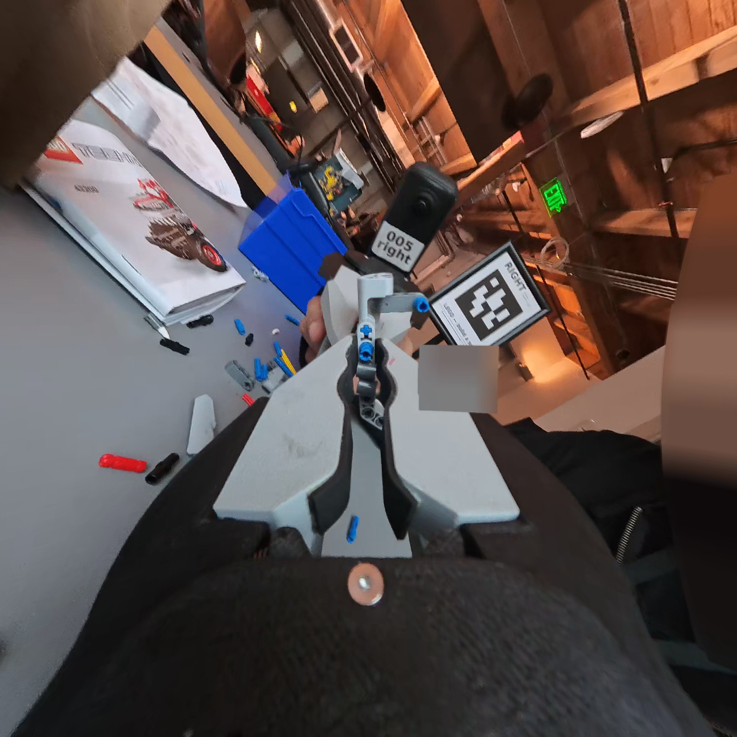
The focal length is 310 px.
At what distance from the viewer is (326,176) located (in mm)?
856

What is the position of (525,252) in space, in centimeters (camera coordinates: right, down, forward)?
(246.2, -182.3, 485.5)

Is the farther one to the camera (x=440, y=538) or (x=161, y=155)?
(x=161, y=155)

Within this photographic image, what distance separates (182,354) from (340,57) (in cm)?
676.0

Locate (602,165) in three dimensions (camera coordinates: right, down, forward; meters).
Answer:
(2.548, -2.210, 3.362)

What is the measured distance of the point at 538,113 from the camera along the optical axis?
3.157m

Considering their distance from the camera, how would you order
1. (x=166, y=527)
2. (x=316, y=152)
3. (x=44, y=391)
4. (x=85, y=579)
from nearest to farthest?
(x=166, y=527) < (x=85, y=579) < (x=44, y=391) < (x=316, y=152)

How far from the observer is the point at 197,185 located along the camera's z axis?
0.411 metres

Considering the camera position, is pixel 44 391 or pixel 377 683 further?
pixel 44 391

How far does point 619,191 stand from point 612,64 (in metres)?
1.176

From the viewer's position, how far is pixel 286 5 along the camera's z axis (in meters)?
4.665

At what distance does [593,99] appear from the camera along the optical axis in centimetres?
284.2

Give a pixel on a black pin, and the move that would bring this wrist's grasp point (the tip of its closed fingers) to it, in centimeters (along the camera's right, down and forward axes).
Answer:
[161, 468], offset (-8.8, 5.8, -2.0)

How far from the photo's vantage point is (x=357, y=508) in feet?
0.847

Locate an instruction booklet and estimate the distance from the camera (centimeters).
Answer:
[131,223], 19.3 centimeters

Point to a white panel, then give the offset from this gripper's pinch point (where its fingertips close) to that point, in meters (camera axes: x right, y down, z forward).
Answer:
(201,422), offset (-0.088, 0.044, 0.012)

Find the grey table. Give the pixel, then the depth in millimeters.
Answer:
(80, 379), 131 millimeters

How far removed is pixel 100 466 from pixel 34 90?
16.9cm

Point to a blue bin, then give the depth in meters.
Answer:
(291,247), 0.401 meters

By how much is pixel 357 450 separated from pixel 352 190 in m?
0.804

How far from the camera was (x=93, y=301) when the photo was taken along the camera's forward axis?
0.526 ft

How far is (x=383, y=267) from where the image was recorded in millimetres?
270
